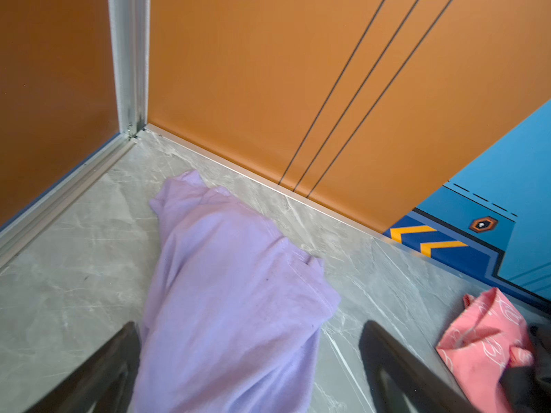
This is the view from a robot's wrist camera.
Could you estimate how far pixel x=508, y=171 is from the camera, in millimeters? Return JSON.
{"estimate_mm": 445}
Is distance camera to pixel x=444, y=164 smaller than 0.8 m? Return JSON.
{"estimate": true}
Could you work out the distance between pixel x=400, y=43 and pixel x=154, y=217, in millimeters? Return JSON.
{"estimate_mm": 430}
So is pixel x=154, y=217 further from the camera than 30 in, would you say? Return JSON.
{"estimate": false}
